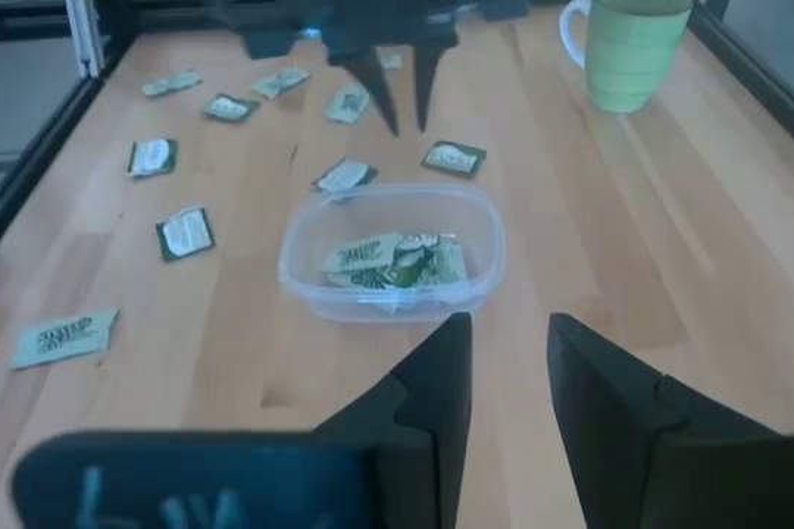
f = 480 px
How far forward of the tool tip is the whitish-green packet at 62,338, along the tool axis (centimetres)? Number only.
18.6

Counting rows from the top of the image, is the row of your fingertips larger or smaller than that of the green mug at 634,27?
larger

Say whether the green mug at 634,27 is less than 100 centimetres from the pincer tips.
yep

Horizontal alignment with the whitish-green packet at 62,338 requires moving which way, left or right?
left

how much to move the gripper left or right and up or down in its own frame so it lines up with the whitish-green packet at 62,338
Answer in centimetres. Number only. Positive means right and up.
[-28.2, -10.5]

